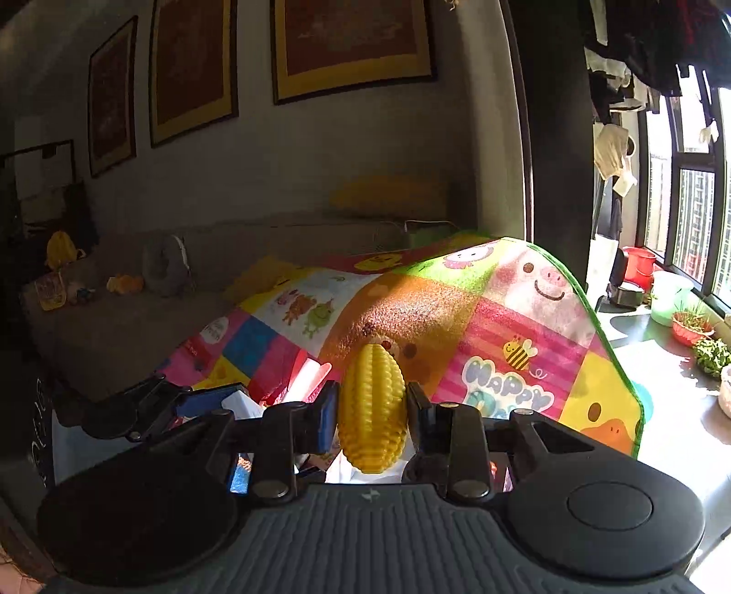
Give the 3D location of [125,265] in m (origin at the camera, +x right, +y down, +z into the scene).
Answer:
(-1.395, -0.244, 1.569)

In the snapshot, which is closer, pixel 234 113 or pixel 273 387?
pixel 273 387

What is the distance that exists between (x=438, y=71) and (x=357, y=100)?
335 millimetres

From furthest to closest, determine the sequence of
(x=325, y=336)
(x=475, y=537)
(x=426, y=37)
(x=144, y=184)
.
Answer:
(x=144, y=184), (x=426, y=37), (x=325, y=336), (x=475, y=537)

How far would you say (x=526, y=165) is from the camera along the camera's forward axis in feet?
1.867

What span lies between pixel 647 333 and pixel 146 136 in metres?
3.330

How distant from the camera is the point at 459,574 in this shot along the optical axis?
3.7cm

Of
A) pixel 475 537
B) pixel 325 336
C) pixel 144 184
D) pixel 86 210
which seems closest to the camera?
pixel 475 537

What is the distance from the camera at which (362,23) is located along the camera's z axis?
39.67 inches

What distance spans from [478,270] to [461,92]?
89.5 centimetres

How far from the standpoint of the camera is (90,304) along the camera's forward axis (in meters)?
1.374

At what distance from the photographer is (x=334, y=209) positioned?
3.695 ft

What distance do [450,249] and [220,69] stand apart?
150.8 cm

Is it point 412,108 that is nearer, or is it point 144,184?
point 412,108

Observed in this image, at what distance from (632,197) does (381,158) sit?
3.012 m

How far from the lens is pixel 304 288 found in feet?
2.148

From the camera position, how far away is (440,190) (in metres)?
1.012

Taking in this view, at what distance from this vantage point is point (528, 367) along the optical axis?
46.1cm

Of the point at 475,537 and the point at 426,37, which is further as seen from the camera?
the point at 426,37

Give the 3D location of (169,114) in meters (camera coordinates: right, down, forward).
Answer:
(-1.116, -1.076, 1.420)

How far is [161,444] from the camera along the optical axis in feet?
0.222

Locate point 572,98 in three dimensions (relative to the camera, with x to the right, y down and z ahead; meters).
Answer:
(0.564, -0.583, 0.693)

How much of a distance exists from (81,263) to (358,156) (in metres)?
2.003
